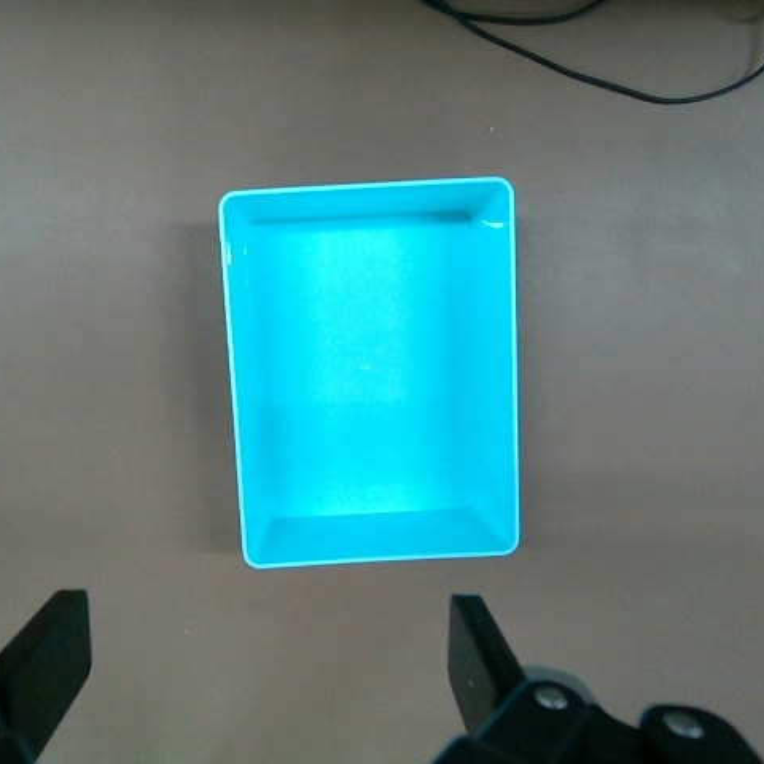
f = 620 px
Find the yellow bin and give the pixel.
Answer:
Yellow bin not visible.
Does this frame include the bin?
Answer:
Yes.
